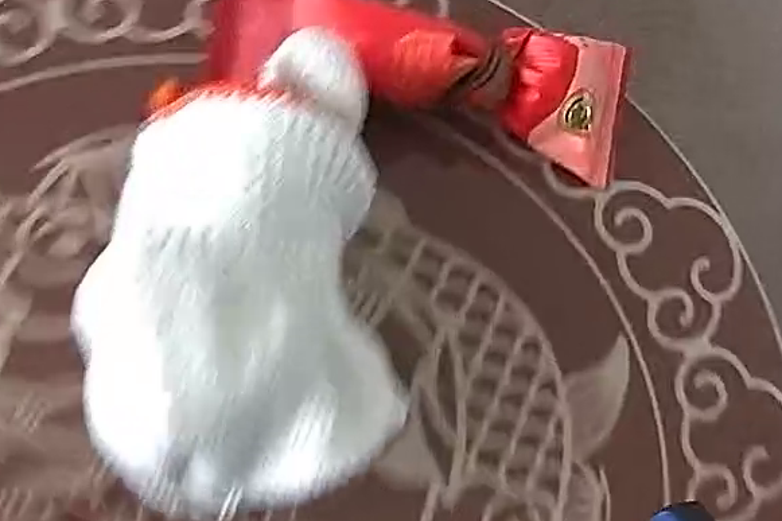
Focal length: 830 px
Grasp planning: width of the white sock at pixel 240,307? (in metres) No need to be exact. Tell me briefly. 0.05 m wide.
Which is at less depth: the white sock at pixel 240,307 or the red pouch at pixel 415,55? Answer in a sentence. The closer one is the white sock.
